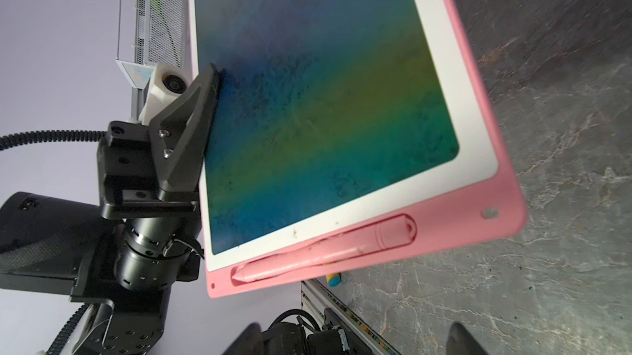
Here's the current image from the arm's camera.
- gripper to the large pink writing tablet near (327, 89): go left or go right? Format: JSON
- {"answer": "left"}
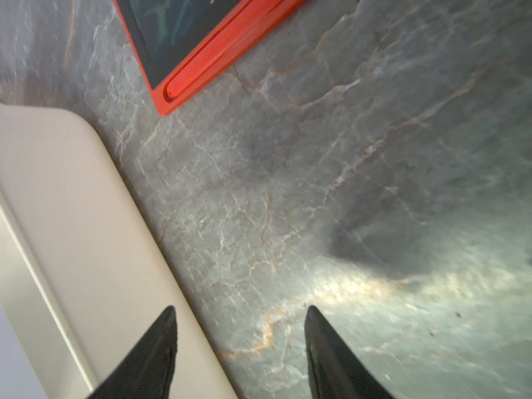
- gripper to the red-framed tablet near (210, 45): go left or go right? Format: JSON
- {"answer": "left"}
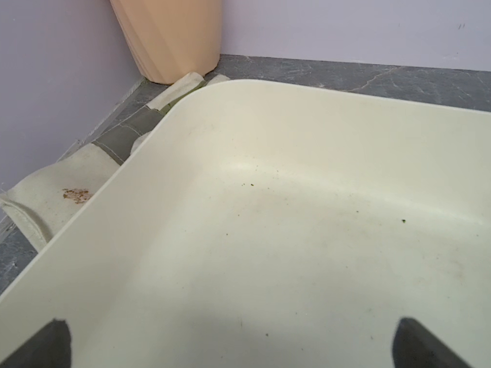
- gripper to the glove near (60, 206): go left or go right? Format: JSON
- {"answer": "left"}
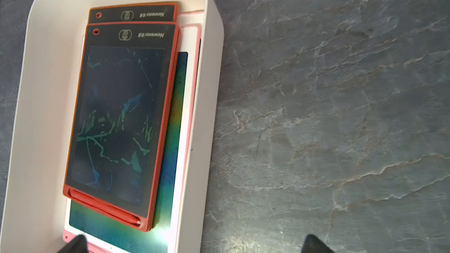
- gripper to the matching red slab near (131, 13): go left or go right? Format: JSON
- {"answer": "left"}
